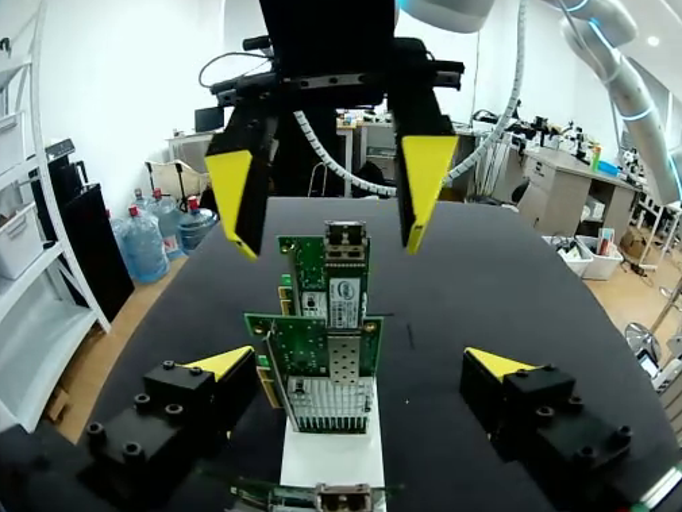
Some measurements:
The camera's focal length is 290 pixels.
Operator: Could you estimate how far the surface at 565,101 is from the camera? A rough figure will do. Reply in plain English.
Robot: Looking through the camera, the surface at 565,101 is about 83 inches away.
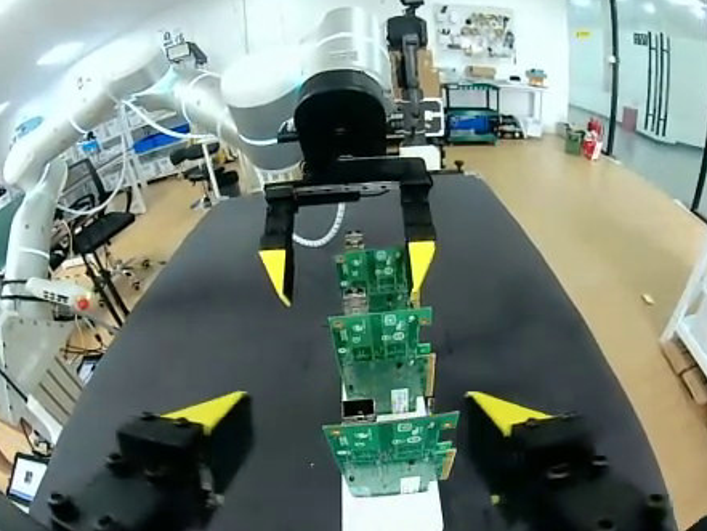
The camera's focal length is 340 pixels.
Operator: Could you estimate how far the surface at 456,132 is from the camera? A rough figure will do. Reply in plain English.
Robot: Looking through the camera, the surface at 456,132 is about 139 inches away.
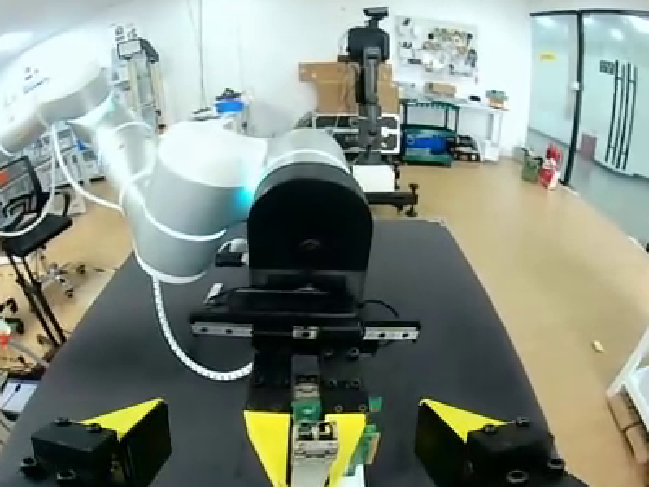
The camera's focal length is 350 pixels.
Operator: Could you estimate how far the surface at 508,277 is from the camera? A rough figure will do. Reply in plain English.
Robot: Looking through the camera, the surface at 508,277 is about 71 inches away.
